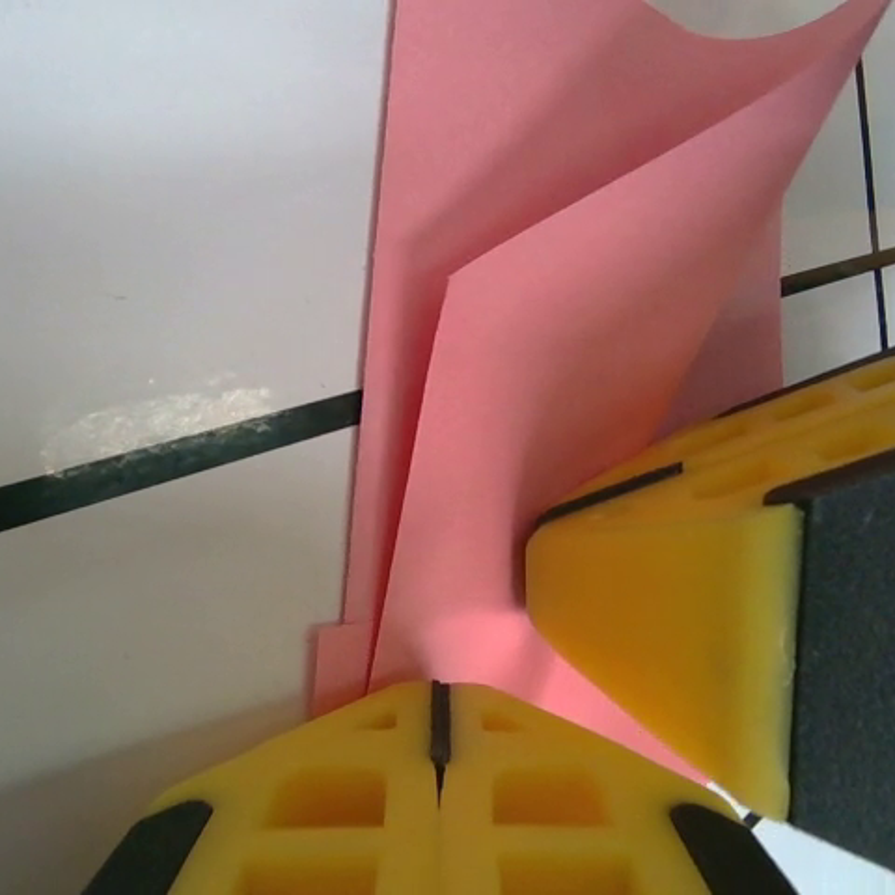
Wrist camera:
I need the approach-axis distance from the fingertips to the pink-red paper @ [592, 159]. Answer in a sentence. Only counting the approach direction, the pink-red paper @ [592, 159] is forward of the fingertip plane by 5.1 cm.
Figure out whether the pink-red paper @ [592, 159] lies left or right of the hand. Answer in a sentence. To grasp the pink-red paper @ [592, 159], the jaws have to slide right.
